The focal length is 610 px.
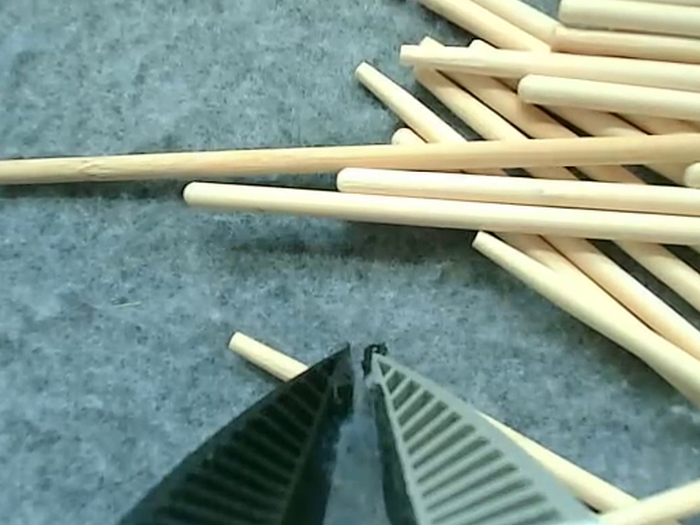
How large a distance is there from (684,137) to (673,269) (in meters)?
0.027

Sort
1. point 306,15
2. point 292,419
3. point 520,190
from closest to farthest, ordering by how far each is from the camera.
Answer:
1. point 292,419
2. point 520,190
3. point 306,15

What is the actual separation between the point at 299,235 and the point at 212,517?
7.2cm

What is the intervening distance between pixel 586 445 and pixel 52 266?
126mm

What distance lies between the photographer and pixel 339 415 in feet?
0.364

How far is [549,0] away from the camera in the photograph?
138mm

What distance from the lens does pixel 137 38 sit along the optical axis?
149 millimetres

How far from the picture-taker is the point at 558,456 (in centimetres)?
12.5

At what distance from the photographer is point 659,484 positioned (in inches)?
4.90

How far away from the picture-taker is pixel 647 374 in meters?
0.127

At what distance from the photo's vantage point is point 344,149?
13.1 centimetres

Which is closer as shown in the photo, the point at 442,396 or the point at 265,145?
the point at 442,396

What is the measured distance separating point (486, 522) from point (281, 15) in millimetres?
118

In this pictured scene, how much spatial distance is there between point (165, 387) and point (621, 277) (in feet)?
0.334

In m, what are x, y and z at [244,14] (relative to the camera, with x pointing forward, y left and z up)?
(0.146, 0.024, 0.058)

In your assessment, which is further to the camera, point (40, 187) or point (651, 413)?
point (40, 187)

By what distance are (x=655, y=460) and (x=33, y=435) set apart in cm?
13.7

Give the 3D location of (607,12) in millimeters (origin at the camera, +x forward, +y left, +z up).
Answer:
(125, -52, 51)

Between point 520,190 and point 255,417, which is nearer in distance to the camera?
point 255,417

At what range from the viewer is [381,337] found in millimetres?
135

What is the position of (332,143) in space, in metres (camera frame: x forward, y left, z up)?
(0.140, 0.004, 0.027)

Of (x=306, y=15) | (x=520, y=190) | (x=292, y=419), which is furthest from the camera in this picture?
(x=306, y=15)

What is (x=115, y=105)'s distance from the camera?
148 millimetres
